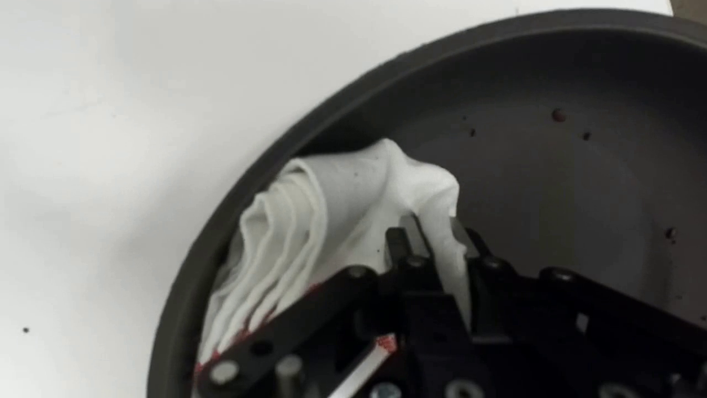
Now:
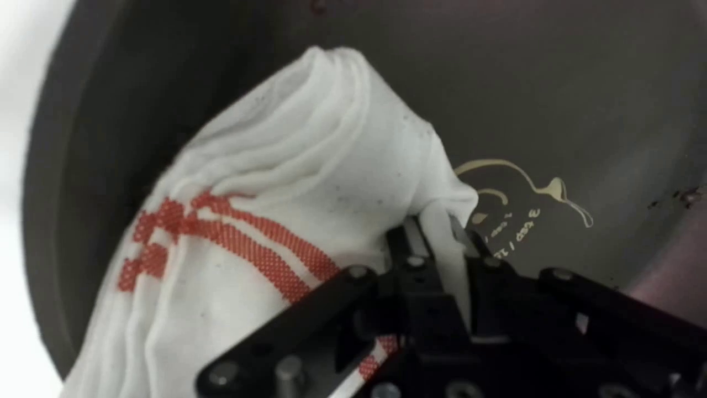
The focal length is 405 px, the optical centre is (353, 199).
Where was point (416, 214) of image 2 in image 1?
moved
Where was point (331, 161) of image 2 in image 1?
hidden
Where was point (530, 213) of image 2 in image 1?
hidden
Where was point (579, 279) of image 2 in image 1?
on the gripper
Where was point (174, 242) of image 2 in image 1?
hidden
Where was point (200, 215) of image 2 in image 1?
hidden
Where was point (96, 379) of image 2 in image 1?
out of view
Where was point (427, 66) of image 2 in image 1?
hidden
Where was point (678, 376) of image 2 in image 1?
on the gripper
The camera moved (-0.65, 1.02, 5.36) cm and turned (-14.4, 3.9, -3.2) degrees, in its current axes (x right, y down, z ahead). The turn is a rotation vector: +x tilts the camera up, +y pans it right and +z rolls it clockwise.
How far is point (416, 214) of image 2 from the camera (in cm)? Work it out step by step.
Match in image 1: it moved, so can't triangulate
Depth ≈ 16.1 cm
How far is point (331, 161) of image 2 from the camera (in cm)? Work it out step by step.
Match in image 1: hidden, so can't triangulate
Depth ≈ 14.2 cm
